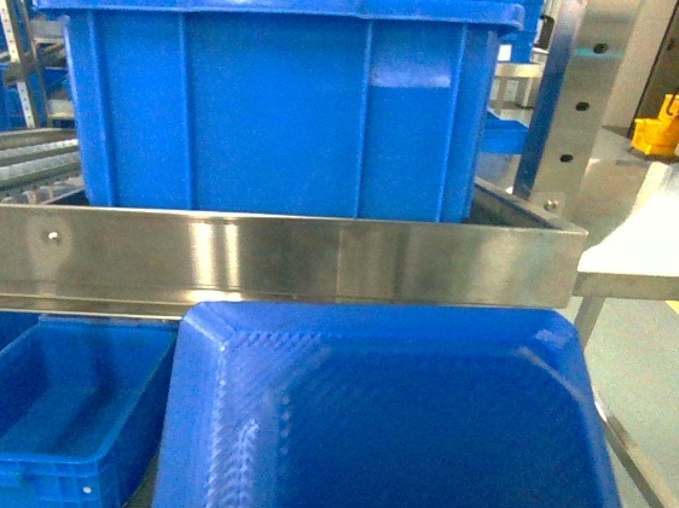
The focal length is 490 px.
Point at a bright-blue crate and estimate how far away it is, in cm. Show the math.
Location: (299, 107)
Endpoints: (76, 111), (483, 111)
Size in pixels = 483 - 76 = 407 px
Actual size: about 30.7 cm
Distance from the camera = focal length * actual size / size in pixels = 490 * 30.7 / 407 = 37.0 cm
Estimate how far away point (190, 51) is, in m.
0.348
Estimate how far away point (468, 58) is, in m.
0.345
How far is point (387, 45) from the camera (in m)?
0.341
